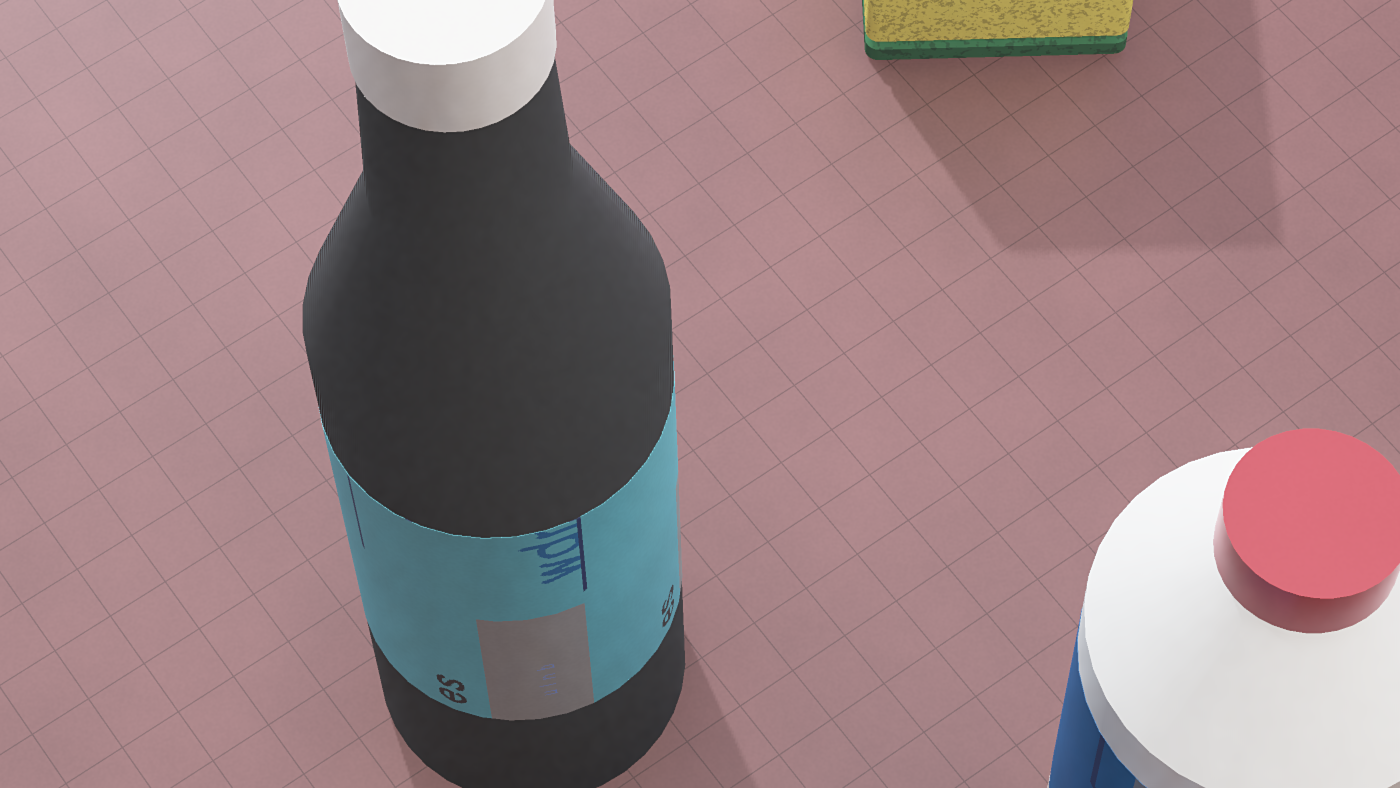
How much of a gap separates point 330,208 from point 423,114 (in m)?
0.25

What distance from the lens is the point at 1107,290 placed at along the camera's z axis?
2.394ft

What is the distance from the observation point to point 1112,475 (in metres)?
0.71

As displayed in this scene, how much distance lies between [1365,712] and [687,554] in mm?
174

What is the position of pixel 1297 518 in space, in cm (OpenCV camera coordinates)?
(9.4, 2.0, 55.3)

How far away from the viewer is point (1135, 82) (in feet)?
2.48

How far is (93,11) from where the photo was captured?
767mm

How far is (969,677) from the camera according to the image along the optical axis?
68.8cm

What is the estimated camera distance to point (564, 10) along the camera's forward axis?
2.510ft

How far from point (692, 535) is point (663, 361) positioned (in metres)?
0.14

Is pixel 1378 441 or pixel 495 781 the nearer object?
pixel 495 781

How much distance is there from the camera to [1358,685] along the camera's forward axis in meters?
0.57

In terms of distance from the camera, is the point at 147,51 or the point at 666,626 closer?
the point at 666,626

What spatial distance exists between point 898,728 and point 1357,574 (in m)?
0.15

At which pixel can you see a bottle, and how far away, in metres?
(498, 407), 0.546 metres

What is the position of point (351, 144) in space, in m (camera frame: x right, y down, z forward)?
(-0.074, -0.053, 0.749)

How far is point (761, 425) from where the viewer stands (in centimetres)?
71.6

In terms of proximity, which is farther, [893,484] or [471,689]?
[893,484]
